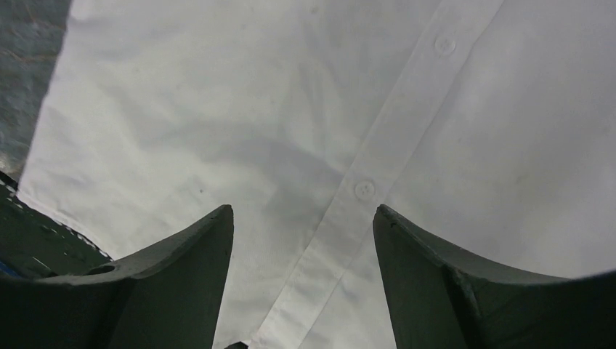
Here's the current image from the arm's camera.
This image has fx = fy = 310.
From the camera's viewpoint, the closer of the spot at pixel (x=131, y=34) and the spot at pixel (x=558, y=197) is the spot at pixel (x=558, y=197).
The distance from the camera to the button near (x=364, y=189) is 7.3 inches.
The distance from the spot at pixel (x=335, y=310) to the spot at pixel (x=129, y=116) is 7.2 inches.
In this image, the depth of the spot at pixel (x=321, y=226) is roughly 7.5 inches.
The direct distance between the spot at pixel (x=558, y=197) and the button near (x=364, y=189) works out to 4.1 inches.
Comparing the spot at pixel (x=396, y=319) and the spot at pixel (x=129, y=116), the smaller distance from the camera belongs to the spot at pixel (x=396, y=319).
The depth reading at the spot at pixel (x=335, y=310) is 7.8 inches.
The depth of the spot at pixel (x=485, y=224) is 7.0 inches.
